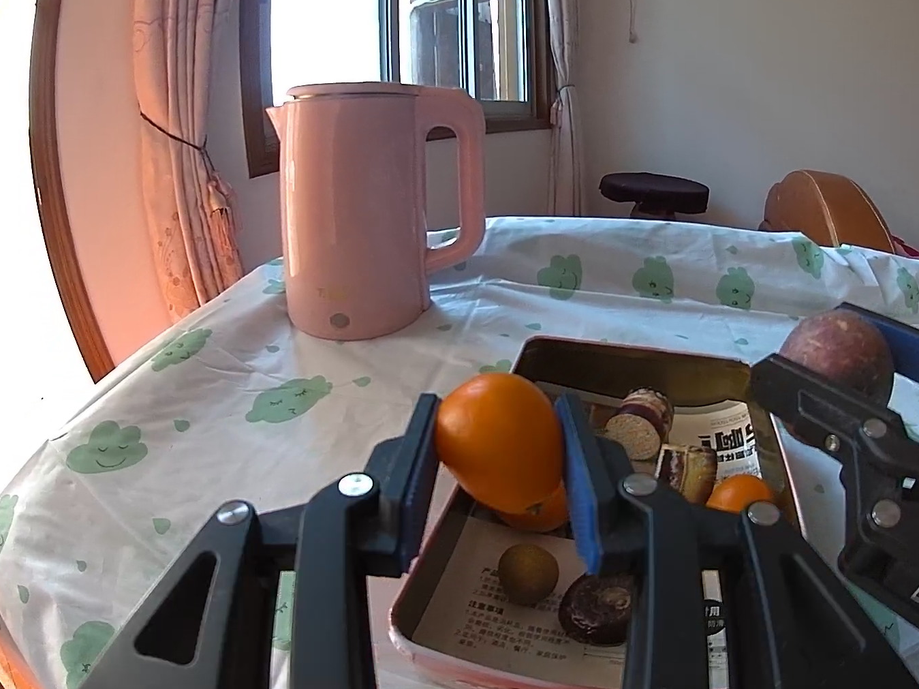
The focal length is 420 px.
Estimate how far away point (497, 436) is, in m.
0.096
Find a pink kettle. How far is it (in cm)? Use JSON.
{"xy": [353, 143], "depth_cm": 29.2}
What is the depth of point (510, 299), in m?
0.391
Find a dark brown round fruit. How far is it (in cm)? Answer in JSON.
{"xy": [595, 608], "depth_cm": 12.1}
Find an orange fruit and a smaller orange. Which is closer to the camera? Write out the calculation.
Orange fruit: pixel (496, 426), depth ~ 9.7 cm
Smaller orange: pixel (550, 515), depth ~ 16.5 cm
Depths: 9.7 < 16.5
Closer to the camera: orange fruit
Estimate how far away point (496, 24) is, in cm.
185.0
